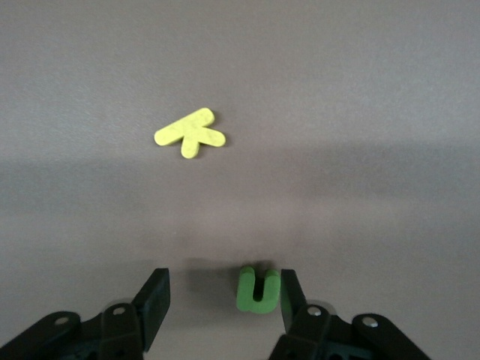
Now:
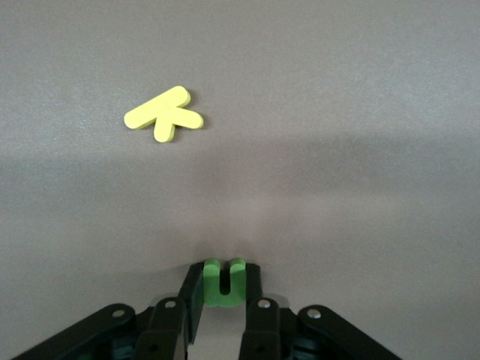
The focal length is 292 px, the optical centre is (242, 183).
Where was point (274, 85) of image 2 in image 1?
[291, 108]
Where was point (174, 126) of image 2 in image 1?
[199, 144]
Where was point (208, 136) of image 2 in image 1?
[230, 152]
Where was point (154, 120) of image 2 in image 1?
[181, 138]
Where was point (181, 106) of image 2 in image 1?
[206, 125]
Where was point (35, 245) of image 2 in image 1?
[67, 250]
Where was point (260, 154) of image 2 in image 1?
[277, 170]
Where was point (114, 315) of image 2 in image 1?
on the gripper
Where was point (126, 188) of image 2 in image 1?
[153, 199]
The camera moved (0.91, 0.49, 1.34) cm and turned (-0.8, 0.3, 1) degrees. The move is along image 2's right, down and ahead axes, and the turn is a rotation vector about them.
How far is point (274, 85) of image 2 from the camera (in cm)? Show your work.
Match in image 1: (291, 108)
Lens distortion: small
With the camera's turn undone = (291, 108) rotated by (0.8, -0.3, -1) degrees = (288, 103)
Parallax in y = 103 - 85 = 18 px
Pixels from centre = 103 - 183 = -80 px
Depth = (focal length * move down - pixels from centre * move ahead) / parallax = (292 * 0.49 - (-80) * 1.34) / 18 = (143.08 - (-107.2)) / 18 = 250.28 / 18 = 13.9 cm
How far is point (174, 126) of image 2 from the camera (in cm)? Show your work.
Match in image 1: (199, 144)
Lens distortion: small
With the camera's turn undone = (199, 144) rotated by (0.8, -0.3, -1) degrees = (197, 141)
Parallax in x = 197 - 174 = 23 px
Pixels from centre = 197 - 242 = -45 px
Depth = (focal length * move right - pixels from centre * move ahead) / parallax = (292 * 0.91 - (-45) * 1.34) / 23 = (265.72 - (-60.3)) / 23 = 326.02 / 23 = 14.2 cm
